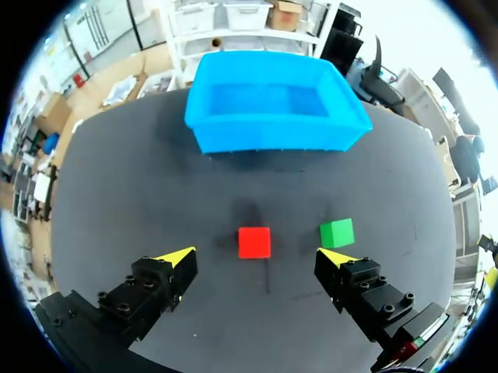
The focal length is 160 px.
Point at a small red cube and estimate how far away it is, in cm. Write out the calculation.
Pixel: (253, 238)
Endpoints: (239, 242), (270, 242)
Size in the image = 270 - 239 = 31 px
Actual size ~ 3.0 cm
Distance = focal length * actual size / size in the image = 160 * 3.0 / 31 = 15.5 cm
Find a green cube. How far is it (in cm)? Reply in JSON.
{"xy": [336, 233], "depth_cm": 16.3}
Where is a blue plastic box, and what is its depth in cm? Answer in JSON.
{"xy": [254, 100], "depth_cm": 24.5}
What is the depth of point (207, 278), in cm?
16.1
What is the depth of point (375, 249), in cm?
18.8
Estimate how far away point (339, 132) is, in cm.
18.0
